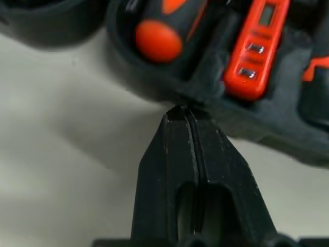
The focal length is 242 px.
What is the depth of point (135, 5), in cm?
10.2
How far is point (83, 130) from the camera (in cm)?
9.7
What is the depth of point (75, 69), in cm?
10.8
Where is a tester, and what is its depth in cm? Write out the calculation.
Position in the image: (262, 39)
Opposite edges: (244, 20), (281, 31)
Span in the image = √((281 − 244)² + (31 − 20)²) = 39 px
Actual span ≈ 1.7 cm
Distance from the camera = focal length × actual span ÷ span in the image = 242 × 1.7 ÷ 39 = 10.5 cm
